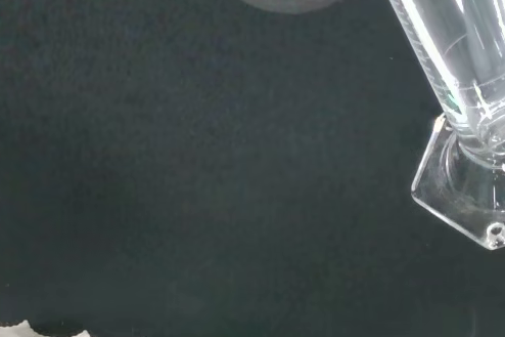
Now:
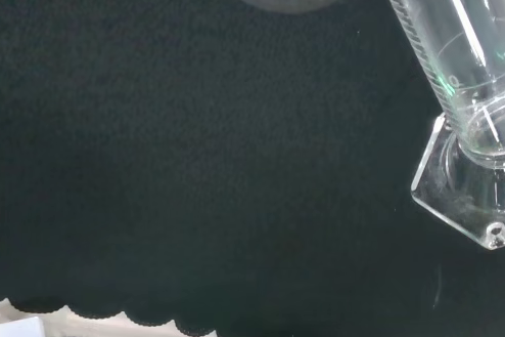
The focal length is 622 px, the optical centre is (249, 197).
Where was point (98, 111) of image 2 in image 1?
[125, 131]
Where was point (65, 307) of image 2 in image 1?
[85, 333]
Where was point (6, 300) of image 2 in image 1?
[25, 322]
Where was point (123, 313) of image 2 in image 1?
out of view
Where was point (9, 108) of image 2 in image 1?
[37, 125]
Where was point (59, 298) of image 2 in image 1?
[76, 322]
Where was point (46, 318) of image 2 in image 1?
out of view
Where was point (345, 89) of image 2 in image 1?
[377, 117]
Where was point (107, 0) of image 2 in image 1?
[139, 20]
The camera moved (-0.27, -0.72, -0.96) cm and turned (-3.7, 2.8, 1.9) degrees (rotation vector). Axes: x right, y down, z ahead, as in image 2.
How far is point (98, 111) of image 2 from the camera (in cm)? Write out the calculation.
In image 1: (125, 131)
Lens distortion: small
Corrected for the turn = (125, 131) rotated by (3.7, -2.8, -1.9) degrees = (89, 94)
Disparity in y = 94 − 111 = -17 px
Pixels from centre = 94 − 197 = -103 px
Depth = (focal length × move down − pixels from centre × move ahead) / disparity = (622 × (-0.72) − (-103) × (-0.96)) / (-17) = (-447.84 − 98.88) / (-17) = -546.72 / (-17) = 32.2 cm
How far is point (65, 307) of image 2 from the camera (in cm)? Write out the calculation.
In image 1: (85, 333)
Lens distortion: small
Corrected for the turn = (85, 333) rotated by (3.7, -2.8, -1.9) degrees = (58, 299)
Disparity in y = 299 − 307 = -8 px, too small to triangulate
Depth ≈ 40.7 cm
